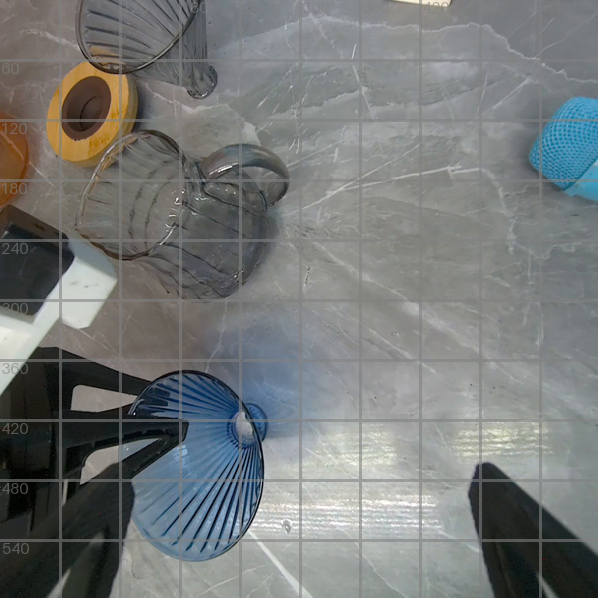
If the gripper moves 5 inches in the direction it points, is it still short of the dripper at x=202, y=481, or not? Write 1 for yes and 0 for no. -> 0
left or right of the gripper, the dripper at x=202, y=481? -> left
